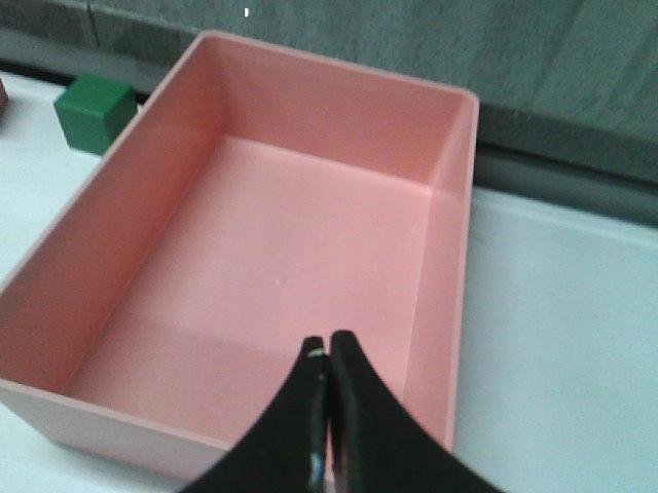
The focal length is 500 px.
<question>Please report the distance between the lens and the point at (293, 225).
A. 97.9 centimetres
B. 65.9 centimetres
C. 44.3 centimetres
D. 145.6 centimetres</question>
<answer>C</answer>
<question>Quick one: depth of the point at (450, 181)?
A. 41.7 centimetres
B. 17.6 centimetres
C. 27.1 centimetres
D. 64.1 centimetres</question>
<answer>A</answer>
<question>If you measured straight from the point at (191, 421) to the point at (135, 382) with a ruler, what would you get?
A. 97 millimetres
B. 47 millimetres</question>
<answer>B</answer>
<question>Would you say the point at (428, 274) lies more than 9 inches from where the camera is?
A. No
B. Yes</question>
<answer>B</answer>
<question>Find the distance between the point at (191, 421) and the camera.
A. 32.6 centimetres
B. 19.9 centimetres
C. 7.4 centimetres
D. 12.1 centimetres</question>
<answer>A</answer>
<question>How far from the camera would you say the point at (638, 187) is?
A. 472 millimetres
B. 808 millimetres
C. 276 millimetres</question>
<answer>A</answer>
